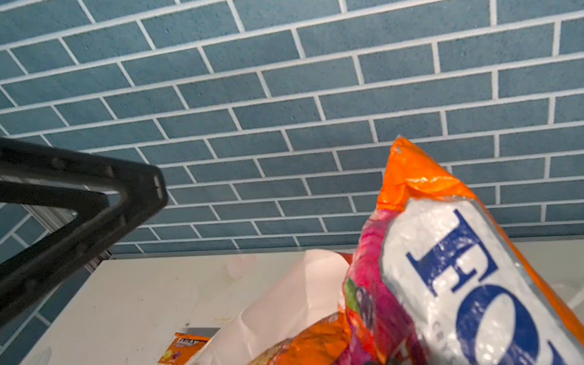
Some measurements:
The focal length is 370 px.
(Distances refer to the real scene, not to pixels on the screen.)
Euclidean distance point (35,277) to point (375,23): 360 millimetres.
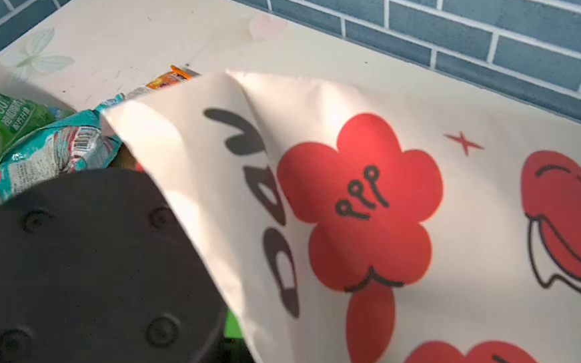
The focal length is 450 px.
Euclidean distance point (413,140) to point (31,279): 108 millimetres.
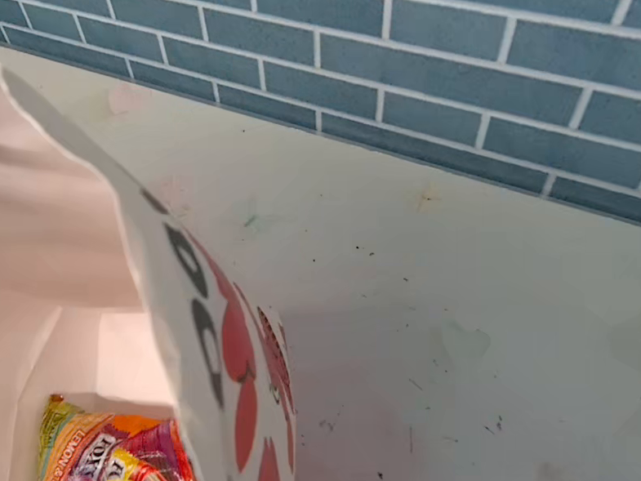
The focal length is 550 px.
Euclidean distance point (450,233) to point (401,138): 117 millimetres.
